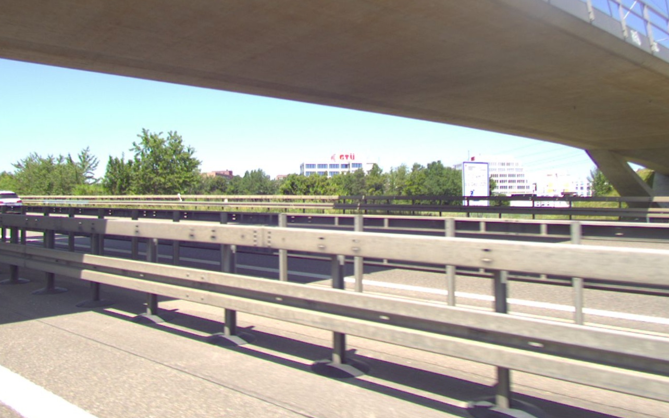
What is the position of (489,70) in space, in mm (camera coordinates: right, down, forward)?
(5030, -4450, 17571)

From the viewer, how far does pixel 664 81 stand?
19867mm

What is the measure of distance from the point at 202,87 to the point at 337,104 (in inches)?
251

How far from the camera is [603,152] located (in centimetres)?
4095

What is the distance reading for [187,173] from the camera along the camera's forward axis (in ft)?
139

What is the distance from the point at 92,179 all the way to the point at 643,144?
156 feet

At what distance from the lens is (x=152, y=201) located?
41.0m

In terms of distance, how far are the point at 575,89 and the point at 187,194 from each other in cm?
2966

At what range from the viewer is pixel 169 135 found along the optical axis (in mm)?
42060

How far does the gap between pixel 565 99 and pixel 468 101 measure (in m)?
4.03

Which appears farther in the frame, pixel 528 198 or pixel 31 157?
pixel 31 157

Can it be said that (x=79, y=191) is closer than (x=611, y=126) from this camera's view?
No

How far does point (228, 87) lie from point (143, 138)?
2449 centimetres

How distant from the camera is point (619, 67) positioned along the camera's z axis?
17479mm

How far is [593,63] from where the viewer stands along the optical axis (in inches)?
658

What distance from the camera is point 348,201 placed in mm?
31731

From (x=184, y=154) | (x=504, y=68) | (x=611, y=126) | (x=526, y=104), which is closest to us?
(x=504, y=68)

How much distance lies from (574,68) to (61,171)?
47929 millimetres

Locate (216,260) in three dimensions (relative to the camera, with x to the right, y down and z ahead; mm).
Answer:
(-2693, 1135, 11638)

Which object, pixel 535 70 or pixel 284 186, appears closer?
pixel 535 70

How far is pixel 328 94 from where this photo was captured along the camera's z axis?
20.4 meters

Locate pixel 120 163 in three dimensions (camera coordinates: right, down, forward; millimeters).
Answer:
(-19117, -3895, 44390)

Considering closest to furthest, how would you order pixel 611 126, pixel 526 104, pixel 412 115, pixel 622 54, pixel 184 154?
pixel 622 54
pixel 526 104
pixel 412 115
pixel 611 126
pixel 184 154
